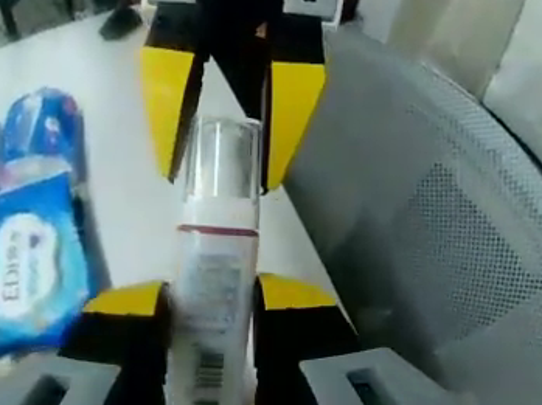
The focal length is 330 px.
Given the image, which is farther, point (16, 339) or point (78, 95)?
point (78, 95)

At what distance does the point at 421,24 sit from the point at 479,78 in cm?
8.2

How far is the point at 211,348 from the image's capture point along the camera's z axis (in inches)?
3.82

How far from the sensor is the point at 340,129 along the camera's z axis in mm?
300

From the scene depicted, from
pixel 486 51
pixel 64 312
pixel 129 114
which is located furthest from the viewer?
pixel 129 114

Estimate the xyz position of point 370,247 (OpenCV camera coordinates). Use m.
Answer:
(0.095, 0.045, 0.302)

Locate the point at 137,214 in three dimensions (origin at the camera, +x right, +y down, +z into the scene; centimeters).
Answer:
(-13.1, 1.6, 30.8)

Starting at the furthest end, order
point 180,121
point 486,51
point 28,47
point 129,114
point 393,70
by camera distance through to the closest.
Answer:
point 28,47
point 129,114
point 393,70
point 486,51
point 180,121

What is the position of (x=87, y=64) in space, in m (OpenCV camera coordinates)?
(-0.302, -0.223, 0.447)

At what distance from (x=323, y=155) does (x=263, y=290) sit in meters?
0.234

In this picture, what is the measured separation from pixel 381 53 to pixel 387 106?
0.045 m

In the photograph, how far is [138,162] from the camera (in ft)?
1.130

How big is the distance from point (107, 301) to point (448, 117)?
0.828ft

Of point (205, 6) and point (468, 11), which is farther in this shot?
point (468, 11)

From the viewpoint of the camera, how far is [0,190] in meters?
0.260

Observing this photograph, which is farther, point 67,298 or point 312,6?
point 67,298

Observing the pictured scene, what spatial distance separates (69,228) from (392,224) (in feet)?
0.947

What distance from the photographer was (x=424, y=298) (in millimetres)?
251

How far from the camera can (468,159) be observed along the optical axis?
22.1cm

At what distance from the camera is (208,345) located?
0.097 meters

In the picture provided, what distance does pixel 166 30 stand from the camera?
0.350 ft

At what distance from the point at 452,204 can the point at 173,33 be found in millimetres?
237

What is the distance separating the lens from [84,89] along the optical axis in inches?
16.13
